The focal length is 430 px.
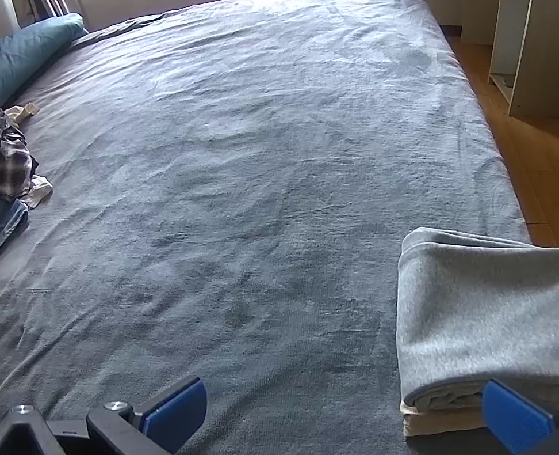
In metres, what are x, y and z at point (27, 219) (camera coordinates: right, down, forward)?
(-0.567, -0.035, 0.842)

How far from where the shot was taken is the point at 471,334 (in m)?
0.417

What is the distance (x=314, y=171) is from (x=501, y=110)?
4.348 ft

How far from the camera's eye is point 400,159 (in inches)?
29.00

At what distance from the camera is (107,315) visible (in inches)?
24.53

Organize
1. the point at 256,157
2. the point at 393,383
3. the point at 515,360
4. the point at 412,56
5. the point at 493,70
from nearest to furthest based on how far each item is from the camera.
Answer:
the point at 515,360
the point at 393,383
the point at 256,157
the point at 412,56
the point at 493,70

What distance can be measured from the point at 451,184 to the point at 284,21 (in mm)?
861

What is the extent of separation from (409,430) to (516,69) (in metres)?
1.715

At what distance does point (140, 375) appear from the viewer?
53.8 cm

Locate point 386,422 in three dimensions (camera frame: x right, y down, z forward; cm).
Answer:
(11.7, 21.9, 43.6)

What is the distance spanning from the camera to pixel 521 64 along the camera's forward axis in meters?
1.420

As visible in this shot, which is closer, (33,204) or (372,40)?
(33,204)

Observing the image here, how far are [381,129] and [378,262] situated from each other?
0.320m

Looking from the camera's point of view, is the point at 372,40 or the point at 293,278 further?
the point at 372,40

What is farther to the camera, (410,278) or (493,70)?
(493,70)

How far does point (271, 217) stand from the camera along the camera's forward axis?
0.689 metres

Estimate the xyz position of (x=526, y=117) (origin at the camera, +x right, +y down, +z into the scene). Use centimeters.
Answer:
(103.5, -50.5, 158.4)

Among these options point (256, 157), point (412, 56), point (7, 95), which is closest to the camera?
point (256, 157)

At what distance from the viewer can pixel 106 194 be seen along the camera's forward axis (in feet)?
2.705

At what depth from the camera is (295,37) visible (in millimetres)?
1144

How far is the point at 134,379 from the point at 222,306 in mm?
162

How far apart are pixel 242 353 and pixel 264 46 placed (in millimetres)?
900

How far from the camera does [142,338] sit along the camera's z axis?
581 millimetres
